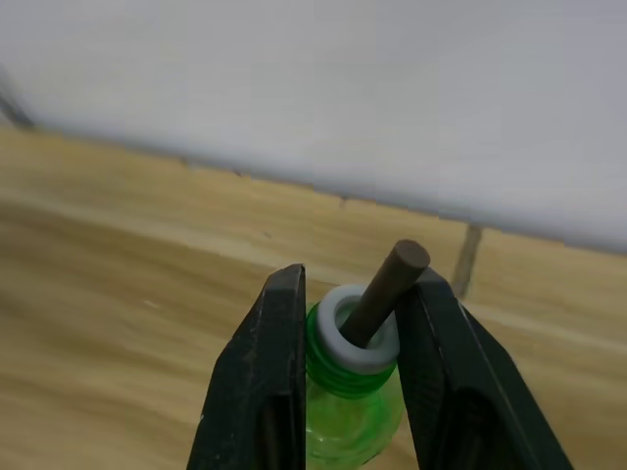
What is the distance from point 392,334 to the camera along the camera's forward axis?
3.32 inches

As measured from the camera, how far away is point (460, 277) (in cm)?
19.6

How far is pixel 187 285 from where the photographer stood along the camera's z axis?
197 millimetres

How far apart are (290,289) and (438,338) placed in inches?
1.17

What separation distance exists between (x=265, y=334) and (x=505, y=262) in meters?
0.17

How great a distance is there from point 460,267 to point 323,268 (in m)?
0.07

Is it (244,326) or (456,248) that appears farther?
(456,248)

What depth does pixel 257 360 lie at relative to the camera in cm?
6.4

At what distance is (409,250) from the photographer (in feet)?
0.23

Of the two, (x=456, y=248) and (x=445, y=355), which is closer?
(x=445, y=355)

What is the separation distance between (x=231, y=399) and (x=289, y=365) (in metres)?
0.01

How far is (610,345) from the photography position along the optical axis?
177 millimetres

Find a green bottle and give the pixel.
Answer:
(353,405)

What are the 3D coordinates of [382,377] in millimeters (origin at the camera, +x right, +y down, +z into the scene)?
(15, 30, 82)

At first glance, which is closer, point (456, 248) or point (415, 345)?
point (415, 345)

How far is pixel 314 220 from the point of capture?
21.4 cm

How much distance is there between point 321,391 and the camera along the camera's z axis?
0.286 ft

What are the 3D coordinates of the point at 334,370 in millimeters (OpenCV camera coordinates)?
(4, 28, 80)
